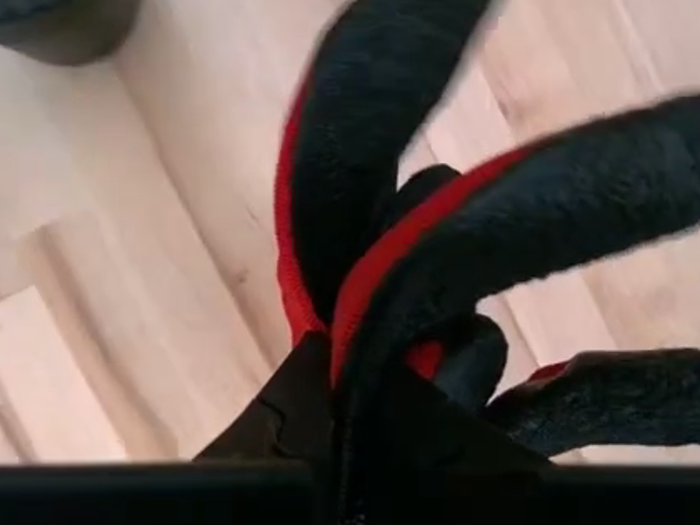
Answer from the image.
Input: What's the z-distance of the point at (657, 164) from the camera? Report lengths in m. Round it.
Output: 0.08
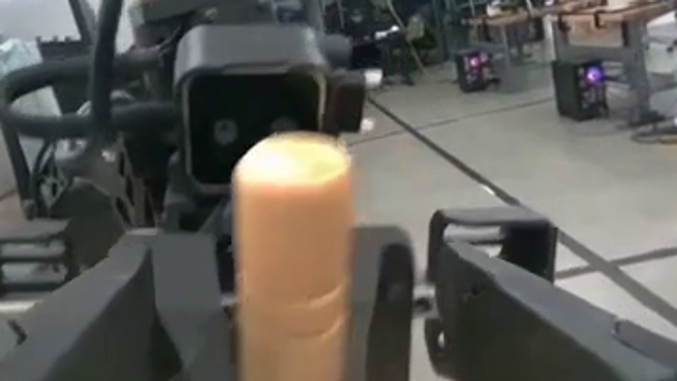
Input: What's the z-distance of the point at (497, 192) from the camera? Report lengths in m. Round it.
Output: 4.05
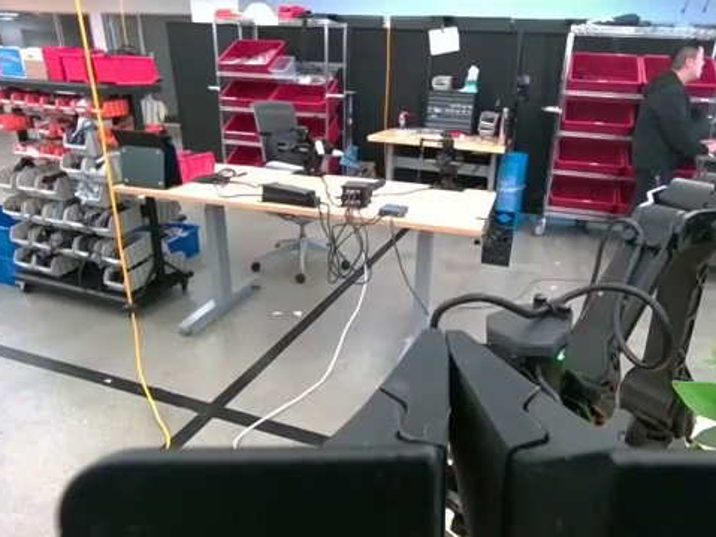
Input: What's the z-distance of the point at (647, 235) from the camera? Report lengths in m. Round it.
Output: 0.46
